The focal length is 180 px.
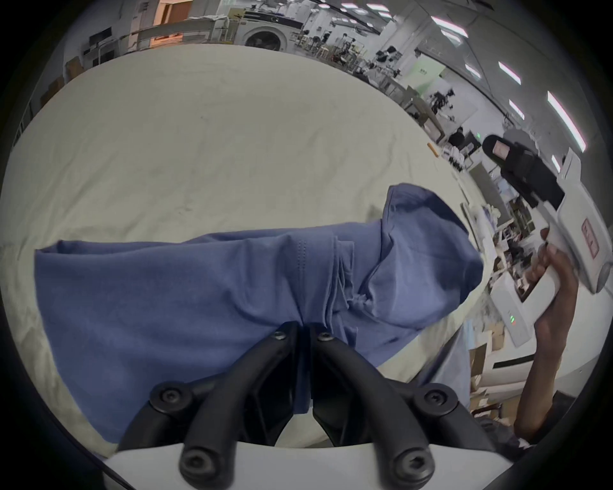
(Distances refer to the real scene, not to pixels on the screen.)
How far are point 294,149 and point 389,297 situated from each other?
18.3 centimetres

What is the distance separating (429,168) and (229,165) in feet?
1.65

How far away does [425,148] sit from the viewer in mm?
503

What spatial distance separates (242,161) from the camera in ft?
0.51

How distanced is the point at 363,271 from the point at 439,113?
491.9 centimetres

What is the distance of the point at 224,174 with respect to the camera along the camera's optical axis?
0.467 feet

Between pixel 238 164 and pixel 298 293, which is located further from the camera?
pixel 238 164

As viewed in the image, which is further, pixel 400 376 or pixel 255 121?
pixel 255 121

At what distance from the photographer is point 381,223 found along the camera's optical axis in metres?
0.15

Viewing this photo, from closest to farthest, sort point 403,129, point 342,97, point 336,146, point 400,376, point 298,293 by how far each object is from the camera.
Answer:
point 298,293
point 400,376
point 336,146
point 342,97
point 403,129

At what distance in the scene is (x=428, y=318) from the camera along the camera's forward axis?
172 millimetres

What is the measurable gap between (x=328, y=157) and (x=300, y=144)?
0.126ft

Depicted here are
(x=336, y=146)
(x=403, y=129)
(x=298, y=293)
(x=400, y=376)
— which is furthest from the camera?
(x=403, y=129)

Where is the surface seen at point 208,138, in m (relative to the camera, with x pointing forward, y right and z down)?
(0.149, -0.103, -0.112)

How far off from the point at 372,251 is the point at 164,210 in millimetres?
166

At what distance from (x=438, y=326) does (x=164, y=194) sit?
34.6cm

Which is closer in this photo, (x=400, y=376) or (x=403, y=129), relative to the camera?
(x=400, y=376)

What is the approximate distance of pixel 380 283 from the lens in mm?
129

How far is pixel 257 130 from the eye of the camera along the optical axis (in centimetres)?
18.0

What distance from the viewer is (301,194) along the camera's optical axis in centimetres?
16.9

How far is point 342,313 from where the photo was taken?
0.12 metres

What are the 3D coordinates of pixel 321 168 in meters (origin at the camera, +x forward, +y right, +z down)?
(0.197, 0.017, -0.089)

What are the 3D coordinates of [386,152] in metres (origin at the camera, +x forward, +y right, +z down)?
(0.301, 0.154, -0.182)
